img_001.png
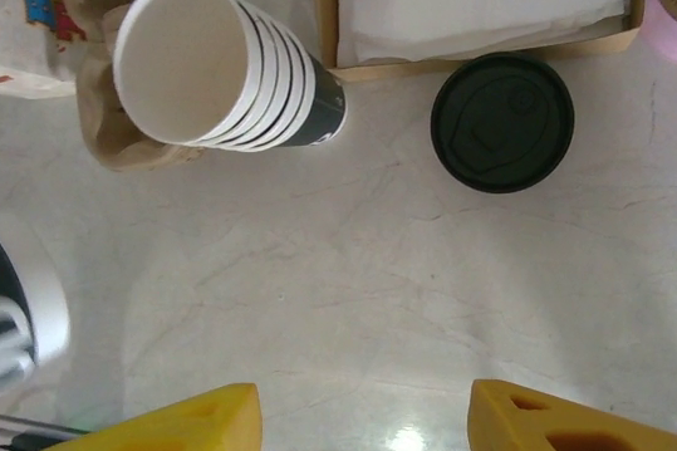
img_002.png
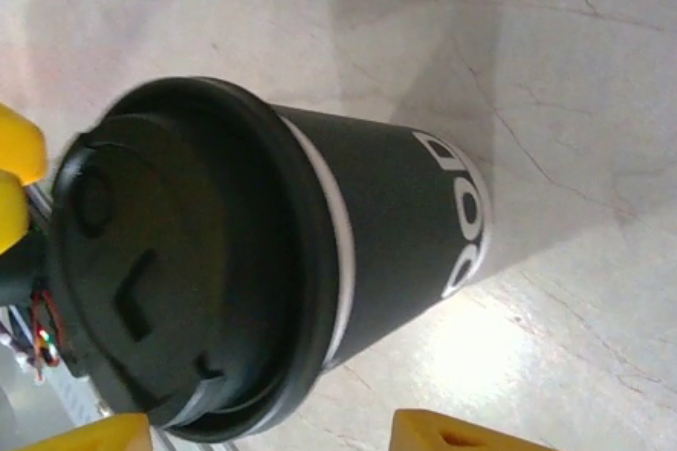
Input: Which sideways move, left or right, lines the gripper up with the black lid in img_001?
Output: right
